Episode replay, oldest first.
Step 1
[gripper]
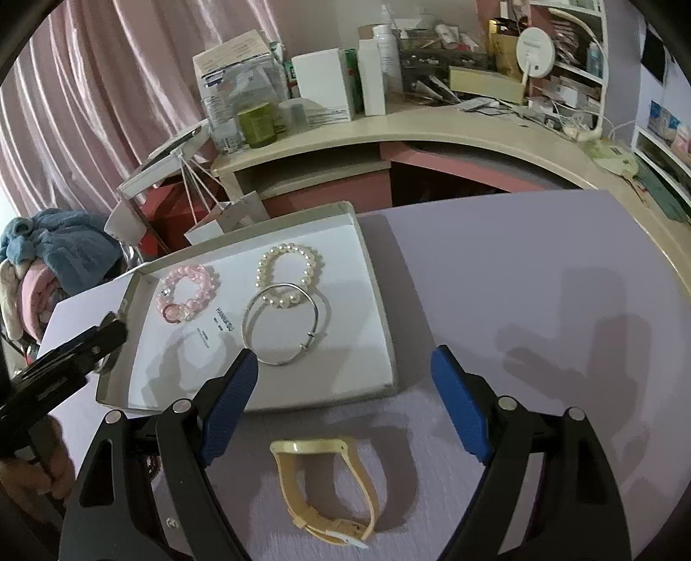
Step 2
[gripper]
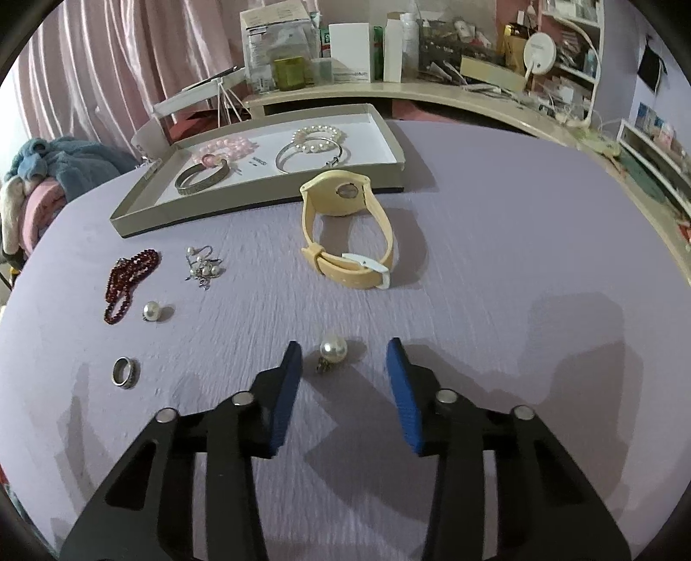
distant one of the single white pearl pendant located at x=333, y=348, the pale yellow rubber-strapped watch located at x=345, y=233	The pale yellow rubber-strapped watch
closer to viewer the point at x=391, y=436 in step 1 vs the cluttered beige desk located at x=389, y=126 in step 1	The point at x=391, y=436 in step 1
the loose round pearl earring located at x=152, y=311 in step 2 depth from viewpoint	14.3 cm
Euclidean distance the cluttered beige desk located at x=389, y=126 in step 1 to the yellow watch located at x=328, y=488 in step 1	60.2 cm
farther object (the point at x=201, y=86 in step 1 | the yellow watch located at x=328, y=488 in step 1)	The point at x=201, y=86 in step 1
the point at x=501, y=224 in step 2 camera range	18.1 cm
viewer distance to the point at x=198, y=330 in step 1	22.8 cm
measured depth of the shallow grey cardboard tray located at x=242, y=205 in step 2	20.5 cm
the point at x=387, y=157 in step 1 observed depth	55.9 cm
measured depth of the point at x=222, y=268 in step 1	27.4 cm
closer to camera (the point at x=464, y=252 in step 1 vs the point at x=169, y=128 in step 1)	The point at x=464, y=252 in step 1
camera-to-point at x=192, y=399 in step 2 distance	11.6 cm
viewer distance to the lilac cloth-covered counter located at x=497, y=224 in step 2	18.1 cm
